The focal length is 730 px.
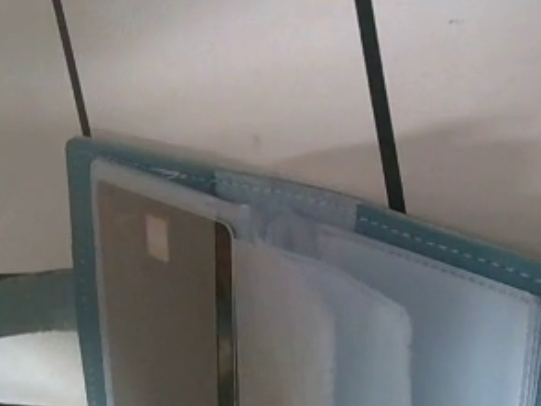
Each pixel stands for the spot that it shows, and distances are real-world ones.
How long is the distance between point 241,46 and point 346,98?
3.1 centimetres

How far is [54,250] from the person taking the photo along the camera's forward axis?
0.238 metres

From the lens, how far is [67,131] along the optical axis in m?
0.220

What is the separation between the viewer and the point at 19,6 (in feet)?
0.730

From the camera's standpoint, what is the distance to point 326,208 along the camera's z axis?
0.153m

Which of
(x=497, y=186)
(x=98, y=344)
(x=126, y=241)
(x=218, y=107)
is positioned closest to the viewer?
(x=497, y=186)

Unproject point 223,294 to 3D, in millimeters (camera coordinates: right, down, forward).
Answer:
(-11, 22, 177)

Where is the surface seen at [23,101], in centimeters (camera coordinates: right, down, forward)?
(-7.4, -3.0, 23.2)

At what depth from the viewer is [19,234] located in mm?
250

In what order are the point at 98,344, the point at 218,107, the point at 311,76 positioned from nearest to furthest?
the point at 311,76 < the point at 218,107 < the point at 98,344

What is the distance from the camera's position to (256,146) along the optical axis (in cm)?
17.1

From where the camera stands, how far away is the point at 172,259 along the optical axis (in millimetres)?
187

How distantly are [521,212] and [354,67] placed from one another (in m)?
0.045

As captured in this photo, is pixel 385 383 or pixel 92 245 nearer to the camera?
pixel 385 383

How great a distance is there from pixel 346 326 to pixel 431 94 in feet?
0.171

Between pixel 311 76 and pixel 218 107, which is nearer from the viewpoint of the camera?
pixel 311 76

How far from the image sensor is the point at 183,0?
17.7 cm

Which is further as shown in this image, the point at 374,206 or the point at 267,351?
the point at 267,351

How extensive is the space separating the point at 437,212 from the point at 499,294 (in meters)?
0.022

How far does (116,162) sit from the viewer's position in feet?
0.647

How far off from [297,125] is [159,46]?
0.153ft

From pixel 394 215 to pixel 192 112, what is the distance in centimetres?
6.5

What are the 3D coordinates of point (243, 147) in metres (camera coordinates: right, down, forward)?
(-0.006, -0.013, 0.173)
